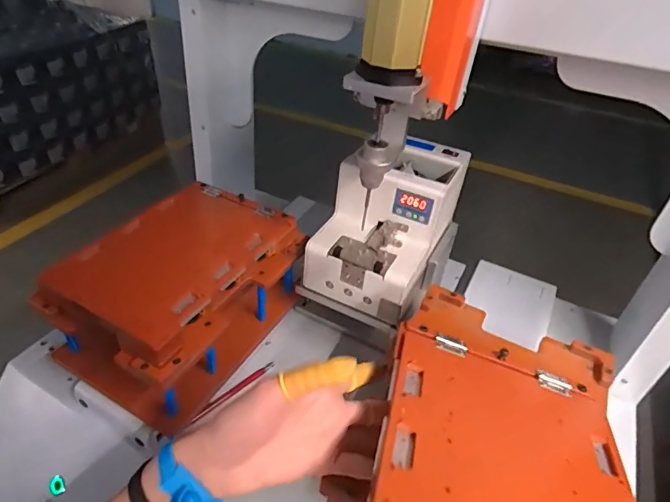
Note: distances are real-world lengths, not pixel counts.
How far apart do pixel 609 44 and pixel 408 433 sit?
37.4cm

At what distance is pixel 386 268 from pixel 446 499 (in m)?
0.283

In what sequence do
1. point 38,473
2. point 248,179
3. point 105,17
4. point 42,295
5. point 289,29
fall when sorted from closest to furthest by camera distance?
point 42,295
point 38,473
point 289,29
point 248,179
point 105,17

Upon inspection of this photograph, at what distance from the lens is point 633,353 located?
1.924ft

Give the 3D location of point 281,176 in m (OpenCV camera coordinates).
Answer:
(-0.105, -0.146, 0.897)

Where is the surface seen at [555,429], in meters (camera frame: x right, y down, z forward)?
(0.156, 0.127, 0.344)

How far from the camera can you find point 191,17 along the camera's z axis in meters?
0.613

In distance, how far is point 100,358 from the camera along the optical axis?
507 millimetres

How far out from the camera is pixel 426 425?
31.6 centimetres

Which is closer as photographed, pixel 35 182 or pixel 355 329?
pixel 355 329

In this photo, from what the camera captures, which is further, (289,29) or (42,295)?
(289,29)

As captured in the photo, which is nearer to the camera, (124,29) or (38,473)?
(38,473)

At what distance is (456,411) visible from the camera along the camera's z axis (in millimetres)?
332

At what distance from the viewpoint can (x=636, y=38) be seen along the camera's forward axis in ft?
1.360

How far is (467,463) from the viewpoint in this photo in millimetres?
300

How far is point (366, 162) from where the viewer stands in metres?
0.450

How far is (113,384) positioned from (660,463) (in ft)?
4.452

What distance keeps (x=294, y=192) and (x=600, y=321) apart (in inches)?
22.38

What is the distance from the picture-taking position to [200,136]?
70.6cm

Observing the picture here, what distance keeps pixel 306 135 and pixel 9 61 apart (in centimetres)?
149.4

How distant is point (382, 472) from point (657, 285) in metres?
0.506

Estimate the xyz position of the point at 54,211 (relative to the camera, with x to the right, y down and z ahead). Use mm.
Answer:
(-1202, -171, 1899)

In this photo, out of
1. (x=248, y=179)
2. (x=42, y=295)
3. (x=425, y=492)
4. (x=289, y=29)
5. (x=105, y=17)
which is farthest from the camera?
(x=105, y=17)
